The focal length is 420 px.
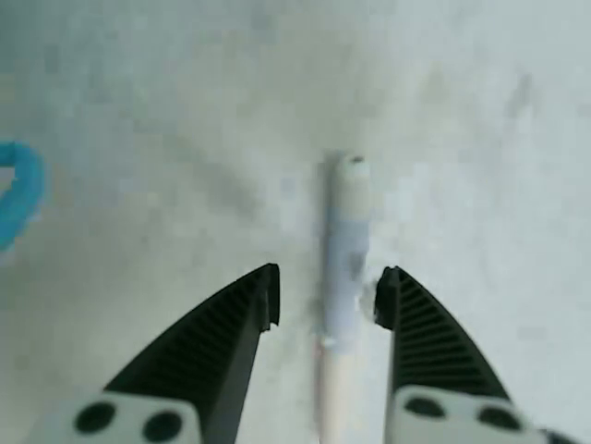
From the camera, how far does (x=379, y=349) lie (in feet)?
0.62

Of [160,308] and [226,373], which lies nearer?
[226,373]

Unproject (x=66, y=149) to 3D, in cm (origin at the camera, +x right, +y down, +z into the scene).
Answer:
(-8.5, -2.6, 14.9)

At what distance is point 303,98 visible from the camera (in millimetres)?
134

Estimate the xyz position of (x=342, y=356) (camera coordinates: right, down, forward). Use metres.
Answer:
(0.016, 0.060, 0.186)

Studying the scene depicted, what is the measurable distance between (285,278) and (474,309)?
80mm

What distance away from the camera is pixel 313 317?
183mm

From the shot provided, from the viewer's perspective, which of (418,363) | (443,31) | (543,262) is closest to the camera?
(418,363)

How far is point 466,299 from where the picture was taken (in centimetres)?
17.3

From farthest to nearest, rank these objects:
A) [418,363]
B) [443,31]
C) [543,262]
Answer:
[543,262] → [443,31] → [418,363]

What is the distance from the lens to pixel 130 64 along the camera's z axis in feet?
0.43

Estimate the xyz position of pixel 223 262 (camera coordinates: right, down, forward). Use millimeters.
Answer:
(-34, 16, 171)

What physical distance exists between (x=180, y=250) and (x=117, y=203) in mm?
29

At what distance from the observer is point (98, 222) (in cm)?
16.5

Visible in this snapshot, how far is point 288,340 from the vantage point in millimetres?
192

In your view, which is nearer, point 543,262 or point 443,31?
point 443,31

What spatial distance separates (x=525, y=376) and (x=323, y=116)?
152 mm

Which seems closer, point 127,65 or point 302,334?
point 127,65

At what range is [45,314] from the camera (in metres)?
0.19

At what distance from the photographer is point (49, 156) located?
5.94 inches

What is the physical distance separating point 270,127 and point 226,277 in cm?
6.8

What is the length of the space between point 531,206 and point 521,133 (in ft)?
0.10

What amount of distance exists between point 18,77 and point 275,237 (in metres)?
0.10
